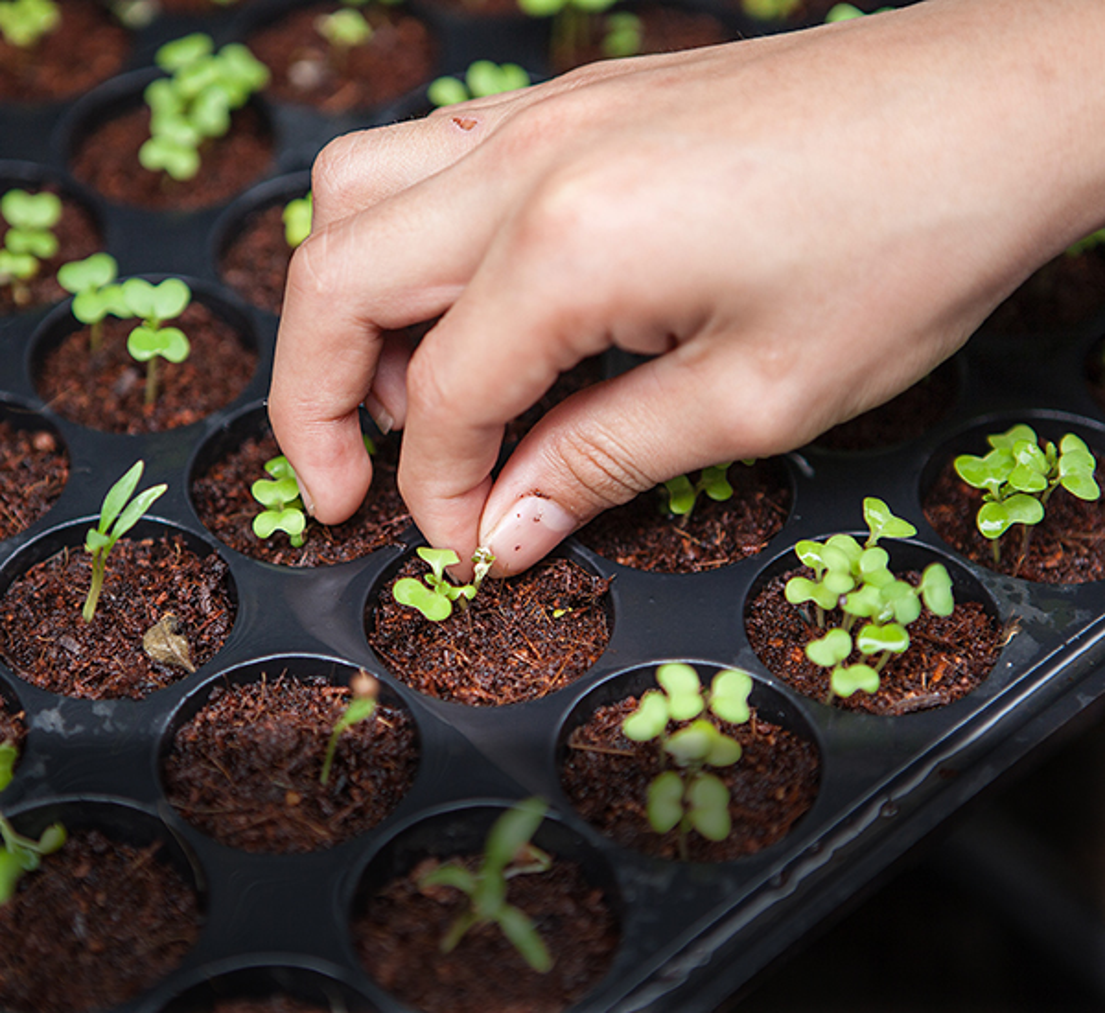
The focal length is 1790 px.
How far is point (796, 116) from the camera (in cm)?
27.9
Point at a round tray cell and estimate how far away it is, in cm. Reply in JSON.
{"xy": [636, 767], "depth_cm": 30.5}
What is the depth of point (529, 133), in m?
0.291
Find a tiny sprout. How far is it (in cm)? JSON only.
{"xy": [494, 883], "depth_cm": 27.4}
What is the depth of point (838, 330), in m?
0.283
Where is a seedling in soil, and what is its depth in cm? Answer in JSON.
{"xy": [864, 601], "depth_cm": 30.1}
